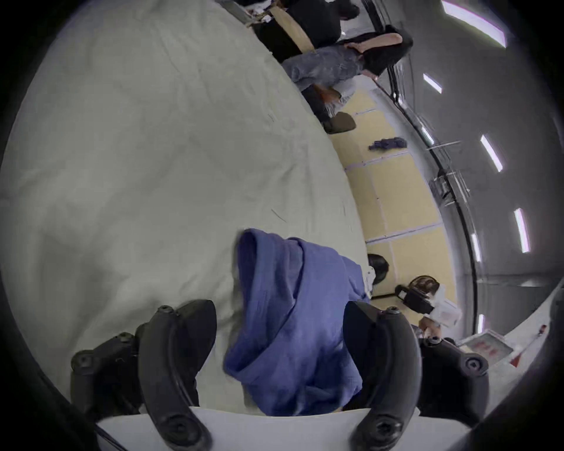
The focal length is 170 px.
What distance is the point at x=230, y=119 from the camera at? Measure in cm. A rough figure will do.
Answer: Depth: 15 cm.
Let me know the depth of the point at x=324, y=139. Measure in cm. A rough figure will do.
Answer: About 77 cm from the camera.
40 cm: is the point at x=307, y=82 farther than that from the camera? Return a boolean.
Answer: true
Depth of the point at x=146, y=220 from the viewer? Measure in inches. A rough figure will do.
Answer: Its depth is about 3 in.
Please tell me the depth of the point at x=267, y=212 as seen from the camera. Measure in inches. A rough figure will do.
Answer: Depth: 7 in.
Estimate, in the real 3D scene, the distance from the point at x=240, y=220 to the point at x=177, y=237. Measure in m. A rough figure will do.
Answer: Approximately 0.06 m.
